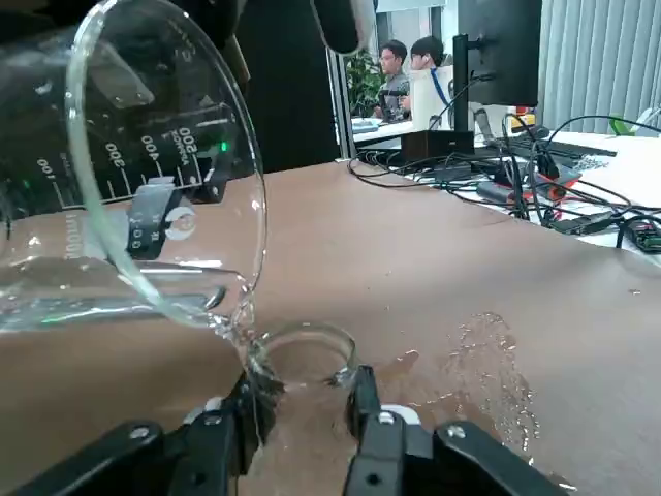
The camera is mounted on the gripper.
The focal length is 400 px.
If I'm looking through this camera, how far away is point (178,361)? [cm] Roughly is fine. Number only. 39
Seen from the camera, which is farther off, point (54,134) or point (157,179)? point (157,179)
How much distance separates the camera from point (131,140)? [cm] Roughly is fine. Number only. 23
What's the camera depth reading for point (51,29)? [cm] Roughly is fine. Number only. 18
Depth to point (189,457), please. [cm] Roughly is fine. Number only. 9
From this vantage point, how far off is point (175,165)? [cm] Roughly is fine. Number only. 25
